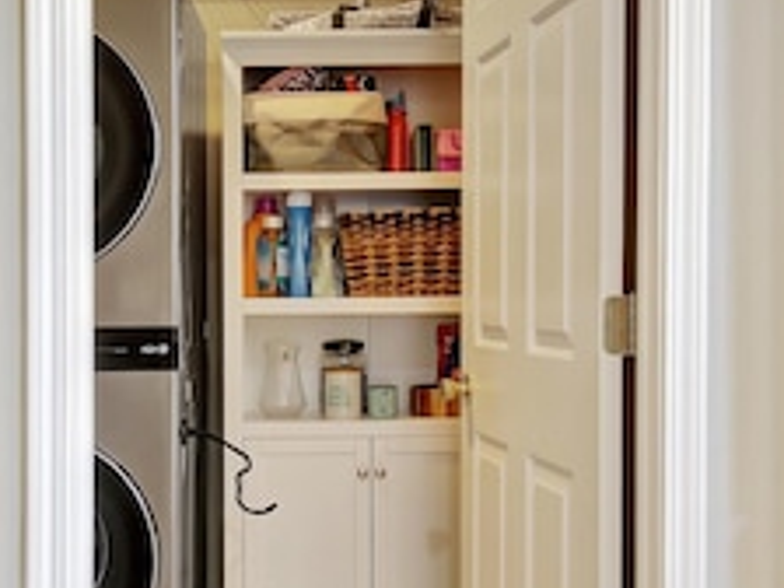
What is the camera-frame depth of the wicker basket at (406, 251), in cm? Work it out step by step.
Edges: (337, 251), (461, 251)
Physical size across the view ≈ 34.4 cm
Apparent size = 461 − 337 = 124 px
Focal length ≈ 1170 px
Distance from the camera = focal length × physical size ÷ apparent size = 1170 × 34.4 ÷ 124 = 324.6 cm
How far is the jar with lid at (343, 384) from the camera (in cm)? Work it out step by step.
Edges: (344, 338), (343, 420)
Physical size across the view ≈ 23.6 cm
Apparent size = √((344 − 343)² + (420 − 338)²) = 82 px
Distance from the camera = focal length × physical size ÷ apparent size = 1170 × 23.6 ÷ 82 = 336.7 cm
